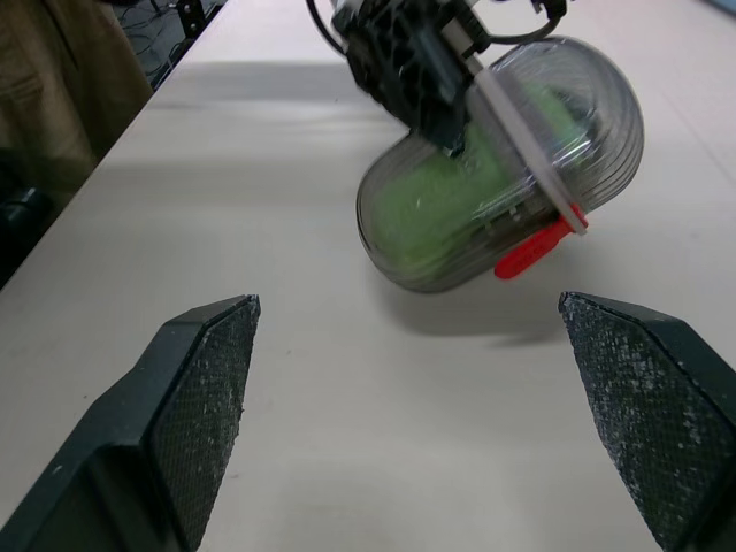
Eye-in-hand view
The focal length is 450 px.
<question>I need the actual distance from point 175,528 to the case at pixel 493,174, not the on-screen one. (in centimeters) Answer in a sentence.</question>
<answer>They're about 13.4 centimeters apart.</answer>
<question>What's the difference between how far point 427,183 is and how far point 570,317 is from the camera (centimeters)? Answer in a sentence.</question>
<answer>The gap is 6.6 centimeters.</answer>
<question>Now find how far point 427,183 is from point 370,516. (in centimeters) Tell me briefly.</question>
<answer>About 11.2 centimeters apart.</answer>
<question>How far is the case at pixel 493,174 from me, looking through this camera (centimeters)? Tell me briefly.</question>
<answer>About 15.2 centimeters from the camera.</answer>
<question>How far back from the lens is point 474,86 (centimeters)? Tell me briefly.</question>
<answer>Roughly 16.0 centimeters from the viewpoint.</answer>
